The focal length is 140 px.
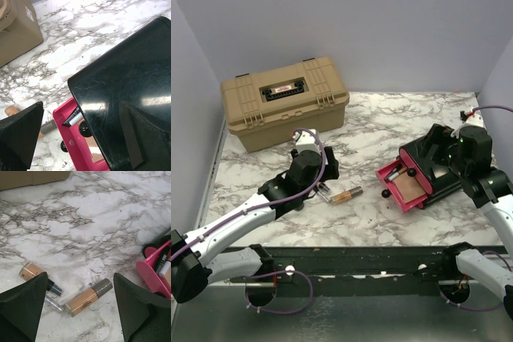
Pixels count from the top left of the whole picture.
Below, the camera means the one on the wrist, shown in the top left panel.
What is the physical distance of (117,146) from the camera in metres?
0.193

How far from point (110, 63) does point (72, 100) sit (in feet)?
0.480

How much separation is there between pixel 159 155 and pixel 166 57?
0.164 metres

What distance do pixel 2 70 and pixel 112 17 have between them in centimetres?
48.3

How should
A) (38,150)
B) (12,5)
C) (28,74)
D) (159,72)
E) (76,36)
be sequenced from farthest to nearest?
(28,74), (76,36), (38,150), (12,5), (159,72)

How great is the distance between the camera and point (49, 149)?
43.1 cm

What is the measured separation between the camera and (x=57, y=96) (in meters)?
0.463

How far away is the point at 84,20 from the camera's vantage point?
19.37 inches

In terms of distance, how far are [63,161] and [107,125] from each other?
0.917ft

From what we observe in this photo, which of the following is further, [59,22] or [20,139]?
[59,22]

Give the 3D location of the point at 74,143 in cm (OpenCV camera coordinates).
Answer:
(-2.6, 13.4, 32.4)

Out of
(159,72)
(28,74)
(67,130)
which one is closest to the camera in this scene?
(159,72)

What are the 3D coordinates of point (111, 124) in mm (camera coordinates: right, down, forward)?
(38, 57, 202)

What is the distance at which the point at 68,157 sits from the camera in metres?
0.404

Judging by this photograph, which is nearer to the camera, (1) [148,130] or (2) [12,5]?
(1) [148,130]

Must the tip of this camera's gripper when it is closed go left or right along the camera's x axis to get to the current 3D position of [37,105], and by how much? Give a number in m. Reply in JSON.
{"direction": "left", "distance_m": 0.042}

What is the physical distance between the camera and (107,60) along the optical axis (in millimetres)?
229

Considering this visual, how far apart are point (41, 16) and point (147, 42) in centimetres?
50.8

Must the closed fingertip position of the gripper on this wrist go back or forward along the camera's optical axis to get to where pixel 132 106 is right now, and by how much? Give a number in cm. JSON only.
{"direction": "back", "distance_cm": 2.7}

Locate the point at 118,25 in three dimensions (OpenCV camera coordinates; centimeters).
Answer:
(10.4, -19.1, 44.0)

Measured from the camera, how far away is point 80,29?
0.488m

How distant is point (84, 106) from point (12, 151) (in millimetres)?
143

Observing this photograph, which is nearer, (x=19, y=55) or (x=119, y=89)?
(x=119, y=89)

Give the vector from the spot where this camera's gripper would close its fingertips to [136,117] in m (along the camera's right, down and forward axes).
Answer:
(0.041, 0.002, -0.051)

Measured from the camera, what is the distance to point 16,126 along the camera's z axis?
0.092 metres

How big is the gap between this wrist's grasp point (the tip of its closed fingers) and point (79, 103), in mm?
78

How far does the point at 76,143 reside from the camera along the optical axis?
0.327 m
